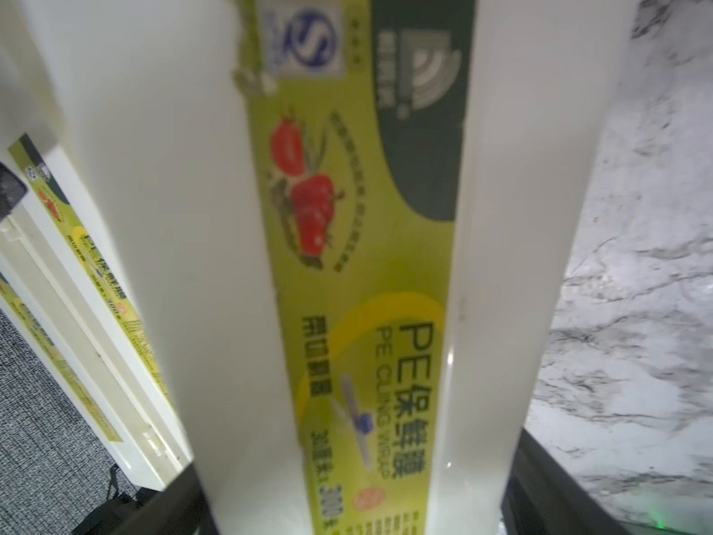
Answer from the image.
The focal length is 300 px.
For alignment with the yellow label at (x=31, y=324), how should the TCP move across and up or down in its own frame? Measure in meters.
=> 0.284 left / 0.065 down
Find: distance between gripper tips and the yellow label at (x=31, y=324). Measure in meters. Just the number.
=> 0.320
